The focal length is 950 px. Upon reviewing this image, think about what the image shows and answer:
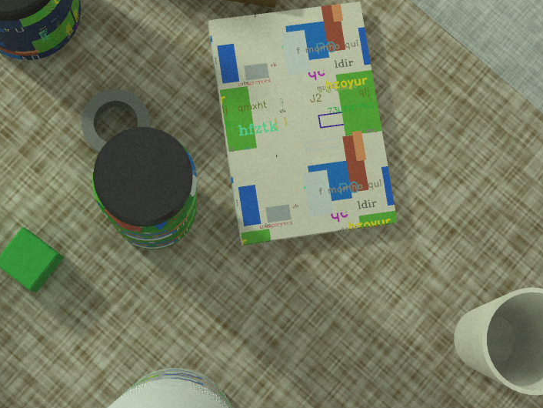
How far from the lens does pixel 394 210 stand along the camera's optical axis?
0.710 m

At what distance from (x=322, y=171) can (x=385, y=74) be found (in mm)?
94

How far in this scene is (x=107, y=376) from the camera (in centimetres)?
68.9

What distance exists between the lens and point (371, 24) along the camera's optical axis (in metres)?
0.739

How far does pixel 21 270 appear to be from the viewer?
2.172 feet

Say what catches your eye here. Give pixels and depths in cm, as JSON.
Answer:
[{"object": "jar", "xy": [146, 187], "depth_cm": 55.7}, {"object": "book", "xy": [301, 123], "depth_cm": 71.3}, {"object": "cup", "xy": [517, 340], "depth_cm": 70.7}]

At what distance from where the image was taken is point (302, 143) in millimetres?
711

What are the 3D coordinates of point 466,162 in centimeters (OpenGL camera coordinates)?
(14.9, 3.2, -73.1)

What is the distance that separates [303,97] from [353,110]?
1.53 inches

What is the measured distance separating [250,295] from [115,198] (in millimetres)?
182

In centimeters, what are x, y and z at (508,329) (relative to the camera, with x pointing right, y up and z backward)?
(17.7, -9.3, -71.3)

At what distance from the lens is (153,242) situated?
2.101ft

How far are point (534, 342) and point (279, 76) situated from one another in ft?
0.876

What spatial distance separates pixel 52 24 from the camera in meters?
0.658

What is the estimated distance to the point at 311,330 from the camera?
705 mm
